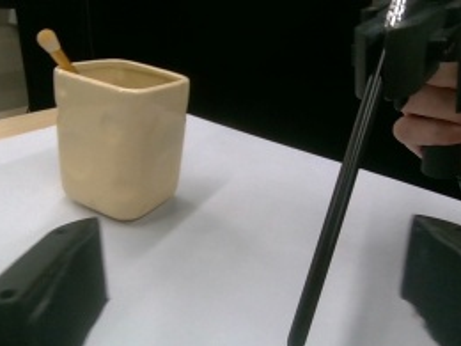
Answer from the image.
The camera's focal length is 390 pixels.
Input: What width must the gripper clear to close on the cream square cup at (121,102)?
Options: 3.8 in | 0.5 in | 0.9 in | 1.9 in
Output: 3.8 in
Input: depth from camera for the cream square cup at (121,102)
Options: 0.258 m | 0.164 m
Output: 0.258 m
